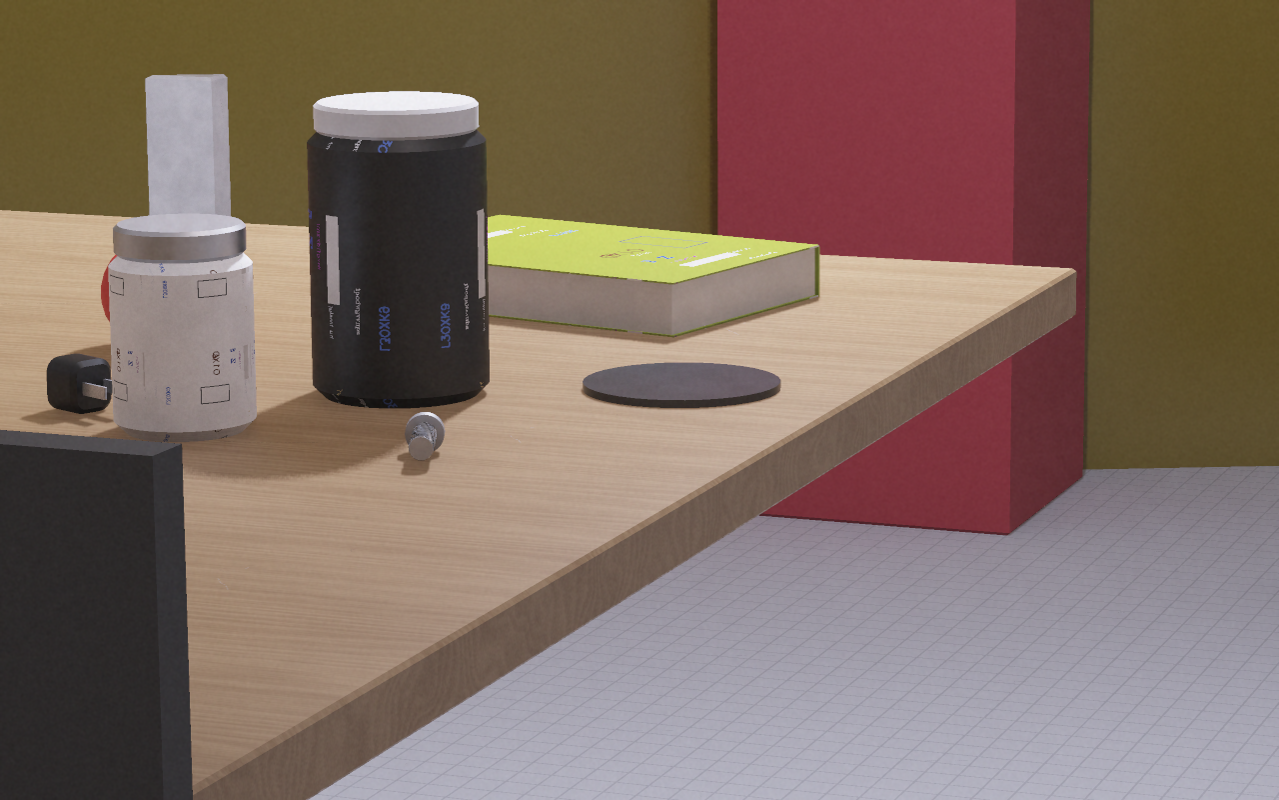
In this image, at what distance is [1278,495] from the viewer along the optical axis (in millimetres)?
4760

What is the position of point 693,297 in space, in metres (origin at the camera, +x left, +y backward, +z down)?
(-0.030, -2.143, -0.056)

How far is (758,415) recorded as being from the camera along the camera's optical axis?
191.6 cm

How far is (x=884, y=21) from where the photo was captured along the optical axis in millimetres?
4496

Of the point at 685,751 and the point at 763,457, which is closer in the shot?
the point at 763,457

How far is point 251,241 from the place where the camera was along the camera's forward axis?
246.7 cm

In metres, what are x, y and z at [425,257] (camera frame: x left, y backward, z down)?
(0.106, -1.921, -0.070)

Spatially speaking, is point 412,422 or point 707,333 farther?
point 707,333

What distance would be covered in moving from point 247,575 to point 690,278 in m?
0.583

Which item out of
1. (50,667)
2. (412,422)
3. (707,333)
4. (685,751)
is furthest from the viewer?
(685,751)

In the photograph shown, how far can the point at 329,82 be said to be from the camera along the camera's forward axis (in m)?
4.761

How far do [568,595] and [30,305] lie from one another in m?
0.719

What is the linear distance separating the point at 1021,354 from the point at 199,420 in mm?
2777

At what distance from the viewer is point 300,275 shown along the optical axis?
2.337 meters

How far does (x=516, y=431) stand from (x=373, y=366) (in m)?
0.092

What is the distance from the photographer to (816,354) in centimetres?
207.4

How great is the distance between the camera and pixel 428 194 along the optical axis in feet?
6.285

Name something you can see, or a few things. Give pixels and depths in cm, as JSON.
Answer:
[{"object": "bolt", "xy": [424, 435], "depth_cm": 180.1}, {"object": "coaster", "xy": [681, 385], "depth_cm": 197.2}]
